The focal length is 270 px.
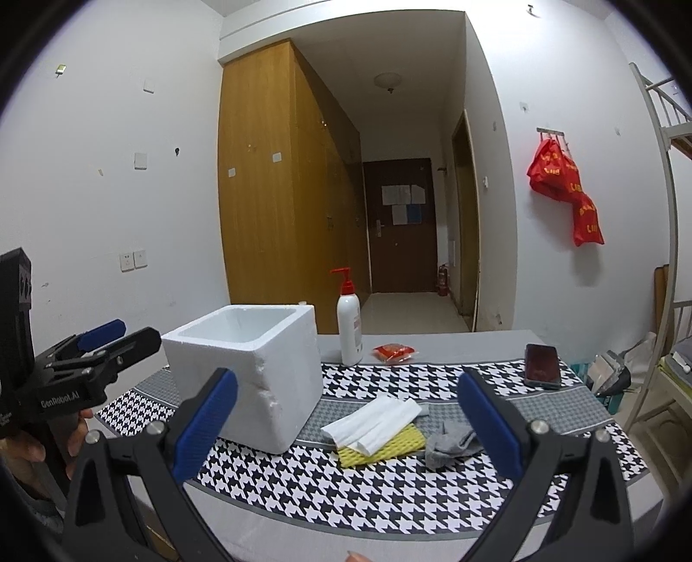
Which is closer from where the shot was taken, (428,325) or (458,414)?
(458,414)

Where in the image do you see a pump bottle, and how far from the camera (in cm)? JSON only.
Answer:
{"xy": [350, 322], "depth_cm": 51.5}

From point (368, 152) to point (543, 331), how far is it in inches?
138.07

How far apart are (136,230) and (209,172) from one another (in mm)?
730

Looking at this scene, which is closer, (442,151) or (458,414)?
(458,414)

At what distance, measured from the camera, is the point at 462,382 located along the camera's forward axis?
0.337 feet

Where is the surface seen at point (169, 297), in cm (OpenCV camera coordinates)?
(-99.1, 1.6, 124.3)

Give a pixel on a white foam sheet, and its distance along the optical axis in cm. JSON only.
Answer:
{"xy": [372, 422], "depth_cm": 32.2}

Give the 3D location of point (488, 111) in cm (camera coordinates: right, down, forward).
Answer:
(89.8, -116.0, 120.0)

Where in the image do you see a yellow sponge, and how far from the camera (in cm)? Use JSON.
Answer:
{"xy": [389, 448], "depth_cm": 28.9}

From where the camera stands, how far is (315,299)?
189.3 centimetres

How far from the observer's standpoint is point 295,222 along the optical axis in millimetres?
1554

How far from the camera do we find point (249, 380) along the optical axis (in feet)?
0.885

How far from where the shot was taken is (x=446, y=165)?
9.990ft

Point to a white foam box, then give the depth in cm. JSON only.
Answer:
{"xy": [255, 372], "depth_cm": 26.5}

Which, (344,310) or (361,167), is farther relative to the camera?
(361,167)

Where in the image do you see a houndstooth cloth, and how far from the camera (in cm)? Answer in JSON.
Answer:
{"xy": [346, 493], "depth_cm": 23.6}

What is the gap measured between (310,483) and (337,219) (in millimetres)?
2382

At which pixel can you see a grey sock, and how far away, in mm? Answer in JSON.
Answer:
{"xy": [450, 441], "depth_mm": 264}

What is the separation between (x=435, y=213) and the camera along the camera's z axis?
365.8 centimetres

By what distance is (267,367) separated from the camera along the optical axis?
27.6 cm

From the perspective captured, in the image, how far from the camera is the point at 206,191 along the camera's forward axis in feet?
4.924

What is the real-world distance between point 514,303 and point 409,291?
2.778 m
